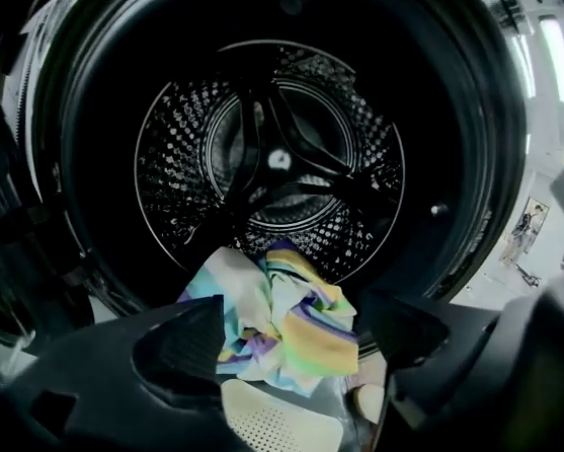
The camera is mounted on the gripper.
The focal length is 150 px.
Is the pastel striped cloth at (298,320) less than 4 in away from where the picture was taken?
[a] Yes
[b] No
[b]
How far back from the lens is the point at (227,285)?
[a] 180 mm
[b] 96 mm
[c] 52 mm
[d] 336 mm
[a]
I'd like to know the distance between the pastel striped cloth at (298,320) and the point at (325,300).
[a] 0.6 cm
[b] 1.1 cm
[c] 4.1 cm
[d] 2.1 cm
[c]
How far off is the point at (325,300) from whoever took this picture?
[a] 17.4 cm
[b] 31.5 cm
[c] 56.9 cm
[a]
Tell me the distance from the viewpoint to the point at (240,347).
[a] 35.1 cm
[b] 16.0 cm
[b]
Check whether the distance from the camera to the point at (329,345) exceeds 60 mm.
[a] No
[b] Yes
[b]
